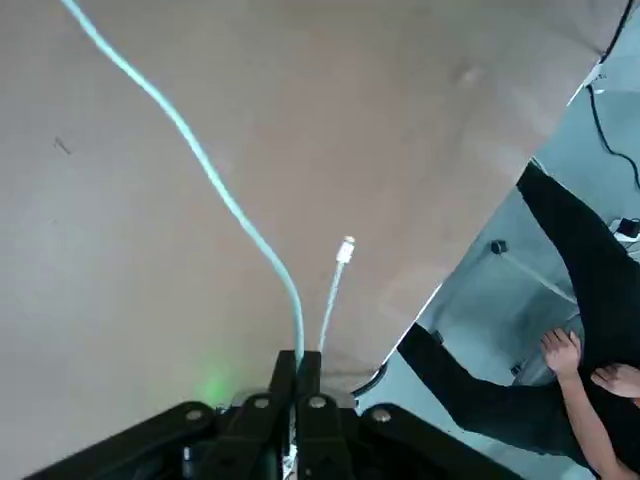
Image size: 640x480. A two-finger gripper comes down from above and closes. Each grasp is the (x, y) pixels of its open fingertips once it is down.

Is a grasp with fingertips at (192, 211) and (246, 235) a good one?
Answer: No

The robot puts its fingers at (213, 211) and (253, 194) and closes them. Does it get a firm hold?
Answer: Yes

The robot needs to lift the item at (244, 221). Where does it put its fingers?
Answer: [[211, 193], [232, 181]]

